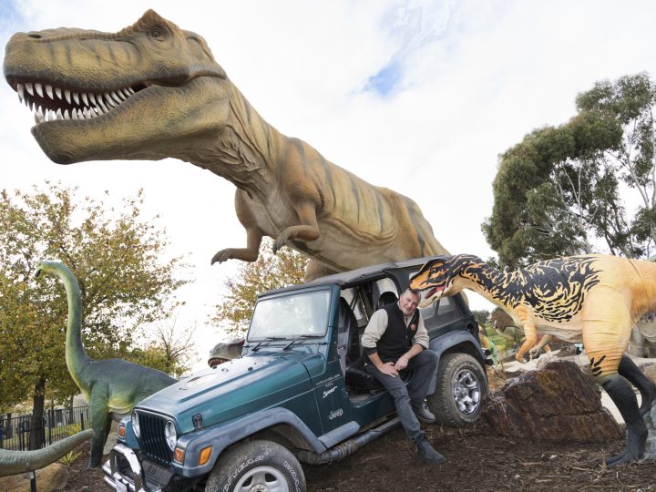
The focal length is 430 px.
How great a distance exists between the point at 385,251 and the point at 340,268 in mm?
547

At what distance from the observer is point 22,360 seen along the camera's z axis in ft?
28.3

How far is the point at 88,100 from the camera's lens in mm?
2909

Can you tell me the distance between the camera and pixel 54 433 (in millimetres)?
14858

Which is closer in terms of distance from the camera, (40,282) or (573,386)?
(573,386)

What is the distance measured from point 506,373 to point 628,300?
7409 mm

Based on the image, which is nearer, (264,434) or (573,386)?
(264,434)

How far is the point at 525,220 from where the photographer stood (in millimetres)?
20070

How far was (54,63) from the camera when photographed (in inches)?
105

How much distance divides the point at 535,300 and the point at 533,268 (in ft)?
1.02

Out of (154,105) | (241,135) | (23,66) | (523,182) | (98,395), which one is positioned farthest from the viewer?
(523,182)

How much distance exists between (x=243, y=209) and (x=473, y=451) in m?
3.13

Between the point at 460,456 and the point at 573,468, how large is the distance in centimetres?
87

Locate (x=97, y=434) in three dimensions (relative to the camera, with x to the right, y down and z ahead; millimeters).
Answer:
(-2780, 2265, 5203)

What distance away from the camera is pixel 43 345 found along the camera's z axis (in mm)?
8780

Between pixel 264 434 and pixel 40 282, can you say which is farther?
pixel 40 282

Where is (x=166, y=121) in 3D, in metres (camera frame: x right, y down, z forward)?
(-1.15, -0.89, 3.09)

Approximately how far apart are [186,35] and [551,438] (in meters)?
4.63

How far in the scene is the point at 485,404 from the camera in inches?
186

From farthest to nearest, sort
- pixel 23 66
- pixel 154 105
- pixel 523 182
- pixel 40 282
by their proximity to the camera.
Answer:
1. pixel 523 182
2. pixel 40 282
3. pixel 154 105
4. pixel 23 66

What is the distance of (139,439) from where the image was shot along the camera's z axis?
3.17 metres

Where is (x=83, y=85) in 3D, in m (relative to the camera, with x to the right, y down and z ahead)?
(-1.58, -1.04, 2.79)

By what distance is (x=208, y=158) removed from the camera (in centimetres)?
353
